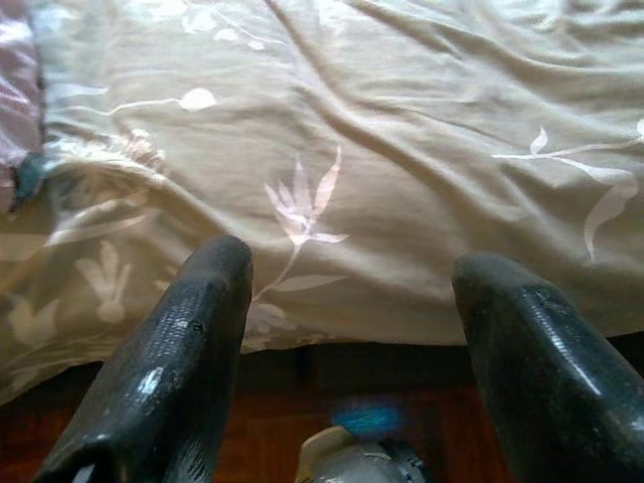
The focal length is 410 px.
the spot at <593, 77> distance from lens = 27.3cm.
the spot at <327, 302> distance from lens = 24.8cm.
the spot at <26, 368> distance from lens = 28.3cm.
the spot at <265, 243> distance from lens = 23.4cm.
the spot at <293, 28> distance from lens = 29.3cm.
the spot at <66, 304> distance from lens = 23.3cm.
